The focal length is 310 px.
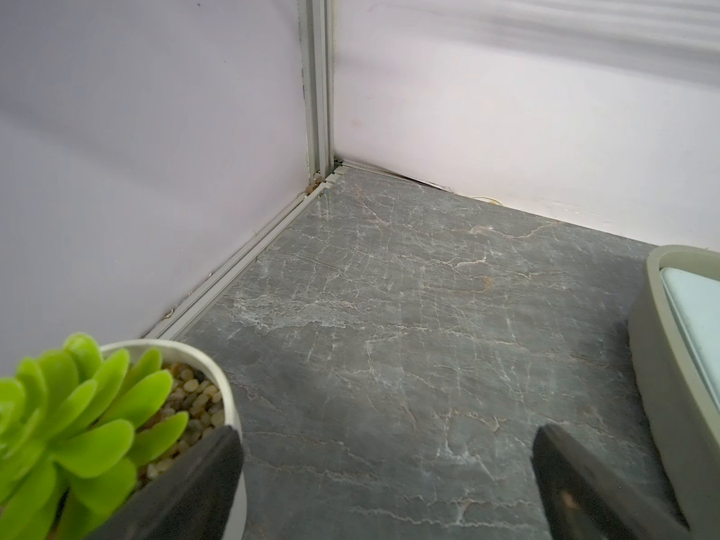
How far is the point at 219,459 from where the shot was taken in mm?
89

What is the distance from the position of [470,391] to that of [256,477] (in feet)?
0.481

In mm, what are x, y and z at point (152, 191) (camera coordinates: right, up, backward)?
(-169, 60, -264)

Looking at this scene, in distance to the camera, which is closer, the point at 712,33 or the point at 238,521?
the point at 238,521

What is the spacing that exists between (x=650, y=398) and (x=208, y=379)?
0.270 meters

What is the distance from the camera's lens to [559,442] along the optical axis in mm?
81

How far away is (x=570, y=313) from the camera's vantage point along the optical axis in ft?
0.901

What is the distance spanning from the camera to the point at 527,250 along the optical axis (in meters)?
0.341

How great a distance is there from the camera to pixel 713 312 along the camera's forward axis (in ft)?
0.674

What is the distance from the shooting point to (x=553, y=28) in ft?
1.039

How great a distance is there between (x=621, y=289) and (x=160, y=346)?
15.32 inches

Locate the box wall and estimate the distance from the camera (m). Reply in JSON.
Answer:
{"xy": [651, 358], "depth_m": 0.197}

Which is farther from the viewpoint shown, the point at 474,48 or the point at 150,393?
the point at 474,48

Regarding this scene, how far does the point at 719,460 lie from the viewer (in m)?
0.133

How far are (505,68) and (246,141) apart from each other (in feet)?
1.020

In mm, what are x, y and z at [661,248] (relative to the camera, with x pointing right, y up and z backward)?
(258, 18, -243)

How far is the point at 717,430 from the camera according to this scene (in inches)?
5.42

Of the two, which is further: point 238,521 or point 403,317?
point 403,317
